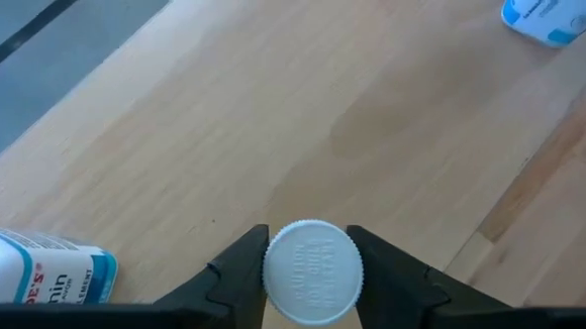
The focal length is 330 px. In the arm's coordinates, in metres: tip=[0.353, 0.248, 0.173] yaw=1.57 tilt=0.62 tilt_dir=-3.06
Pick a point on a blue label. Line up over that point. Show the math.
Blue label: at (33, 280)
Going straight down, the gripper lands at: (313, 241)
Gap right in the picture ≈ -0.085 m
Gap up in the picture ≈ -0.012 m
Picture right, in the arm's axes = (cos(yaw), sin(yaw)) = (cos(1.57), sin(1.57)) = (0.001, 1.000)
Picture up, in the arm's axes = (-sin(yaw), cos(yaw)) = (-1.000, 0.001)
Move = gap right · picture right + gap up · picture up = -0.085 · (0.001, 1.000) + (-0.012) · (-1.000, 0.001) = (0.012, -0.085) m
New position = tip + move = (0.353, 0.248) + (0.012, -0.085) = (0.365, 0.163) m
Distance to move = √(0.012² + (-0.085)²) = 0.086 m
Lined up before moving (within 0.02 m)? 0.086 ≥ 0.02, so no
